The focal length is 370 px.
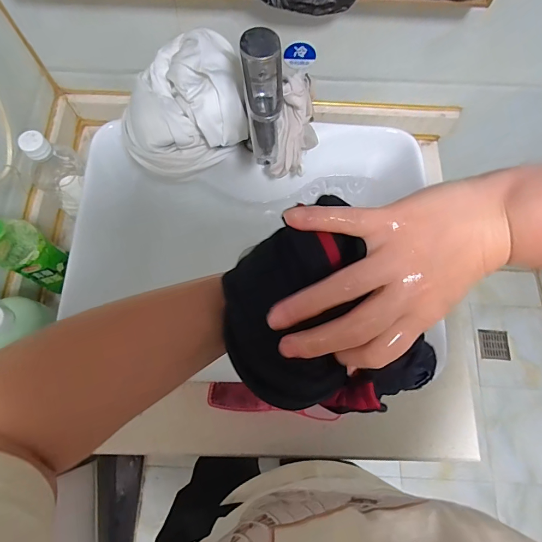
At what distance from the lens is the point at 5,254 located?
48.8 cm

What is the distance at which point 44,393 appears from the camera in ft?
0.643

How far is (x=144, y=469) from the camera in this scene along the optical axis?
1166mm

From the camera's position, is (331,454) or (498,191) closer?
(498,191)

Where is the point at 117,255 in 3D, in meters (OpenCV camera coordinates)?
(-0.213, -0.021, 0.515)

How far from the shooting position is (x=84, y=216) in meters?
0.489

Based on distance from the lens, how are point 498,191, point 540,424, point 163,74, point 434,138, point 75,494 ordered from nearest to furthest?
1. point 498,191
2. point 163,74
3. point 434,138
4. point 75,494
5. point 540,424

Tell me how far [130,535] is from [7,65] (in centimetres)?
121.2

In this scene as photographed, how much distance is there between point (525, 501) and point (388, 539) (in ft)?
4.463

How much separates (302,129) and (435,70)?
28.8 cm

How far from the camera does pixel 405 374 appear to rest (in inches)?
12.86

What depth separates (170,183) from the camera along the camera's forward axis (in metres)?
0.561

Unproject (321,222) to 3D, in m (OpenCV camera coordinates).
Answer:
(0.027, -0.026, 0.200)

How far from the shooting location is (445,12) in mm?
501

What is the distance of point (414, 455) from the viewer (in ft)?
1.775

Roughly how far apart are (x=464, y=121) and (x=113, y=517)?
4.555ft

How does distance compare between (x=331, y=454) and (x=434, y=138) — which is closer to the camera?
(x=331, y=454)

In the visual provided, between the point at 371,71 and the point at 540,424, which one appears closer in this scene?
the point at 371,71

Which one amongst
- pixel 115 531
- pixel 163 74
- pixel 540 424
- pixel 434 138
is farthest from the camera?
pixel 540 424

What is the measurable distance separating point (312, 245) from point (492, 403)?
1429 millimetres

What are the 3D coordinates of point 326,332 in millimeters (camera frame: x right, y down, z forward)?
(31, 34, 206)

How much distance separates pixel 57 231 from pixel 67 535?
801 mm

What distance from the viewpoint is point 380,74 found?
24.00 inches
